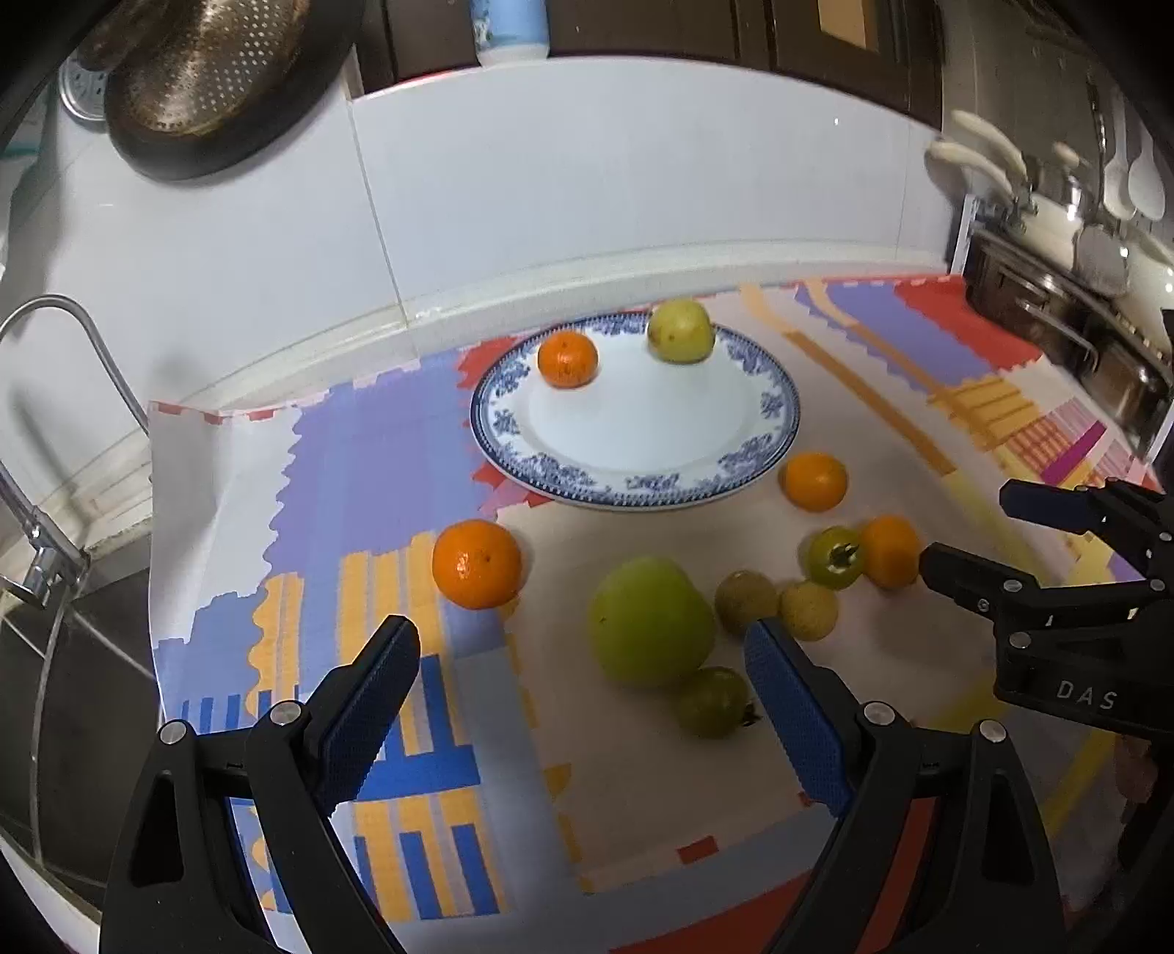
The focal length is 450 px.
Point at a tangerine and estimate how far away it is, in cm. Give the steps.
Pixel: (566, 358)
Opposite edges: (536, 359), (598, 359)
Apparent size = 598 − 536 = 62 px
Actual size ≈ 4.2 cm
Depth = focal length × actual size / apparent size = 450 × 4.2 / 62 = 30.5 cm
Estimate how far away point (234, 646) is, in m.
0.189
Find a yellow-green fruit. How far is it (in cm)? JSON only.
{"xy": [680, 330], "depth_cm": 29.1}
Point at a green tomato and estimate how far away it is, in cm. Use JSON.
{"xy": [833, 557], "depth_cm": 17.2}
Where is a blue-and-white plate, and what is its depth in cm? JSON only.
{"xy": [763, 400], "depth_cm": 27.1}
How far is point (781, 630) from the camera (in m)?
0.099
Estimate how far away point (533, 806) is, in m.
0.138
